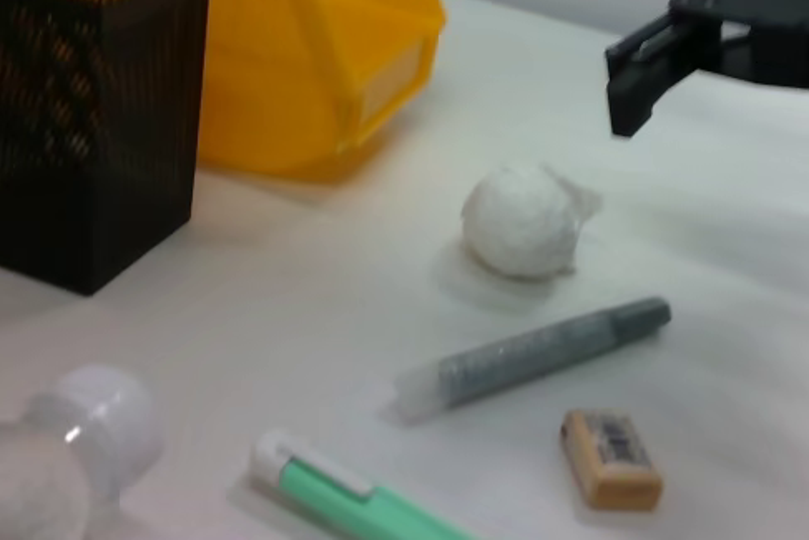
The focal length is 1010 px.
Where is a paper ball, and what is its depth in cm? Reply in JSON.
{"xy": [524, 221], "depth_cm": 40.7}
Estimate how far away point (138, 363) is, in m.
0.33
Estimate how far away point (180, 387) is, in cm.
32.6
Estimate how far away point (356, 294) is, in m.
0.40
